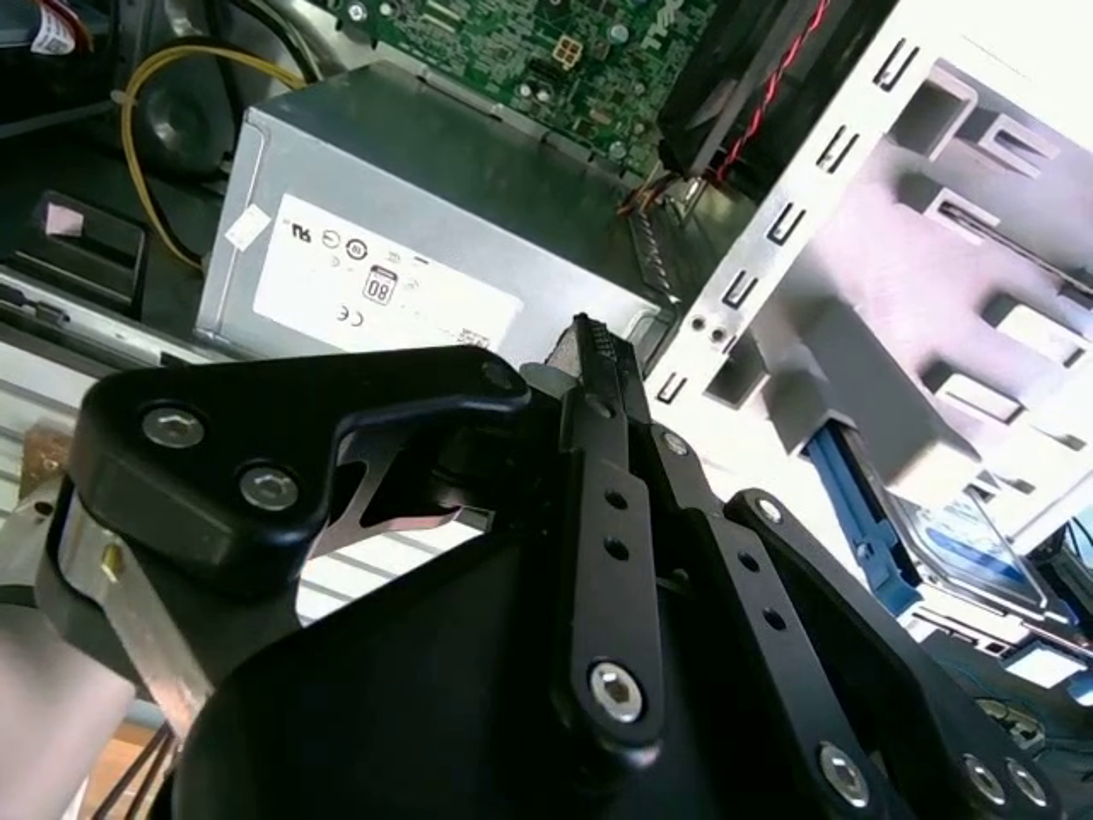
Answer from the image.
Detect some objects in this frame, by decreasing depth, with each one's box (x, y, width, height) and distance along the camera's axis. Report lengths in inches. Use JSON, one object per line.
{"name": "green circuit board", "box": [367, 0, 349, 176], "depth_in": 12.0}
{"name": "yellow cable", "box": [121, 44, 185, 226], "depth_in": 10.9}
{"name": "silver power supply", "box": [196, 63, 465, 301], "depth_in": 7.9}

